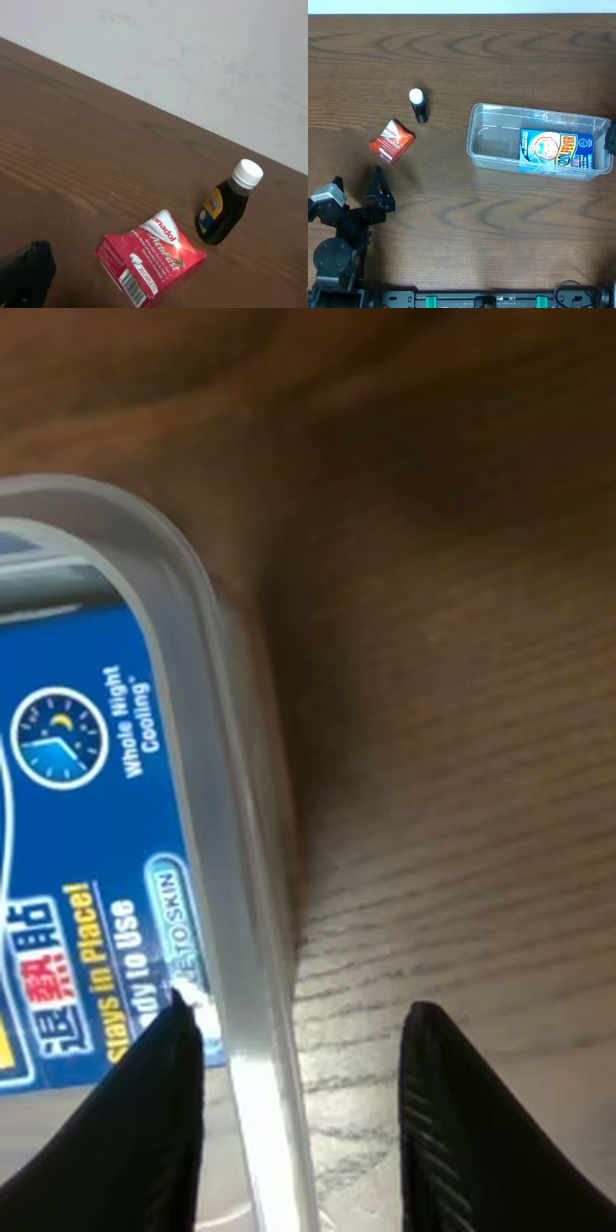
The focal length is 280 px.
sideways and up-down gripper shift to the red box at (151, 256) ... left: 2.5 centimeters, down: 12.3 centimeters
required lateral move for the dark bottle at (226, 210) ... right
remaining stroke from the fingertips to the red box at (151, 256) ... 11.6 centimeters
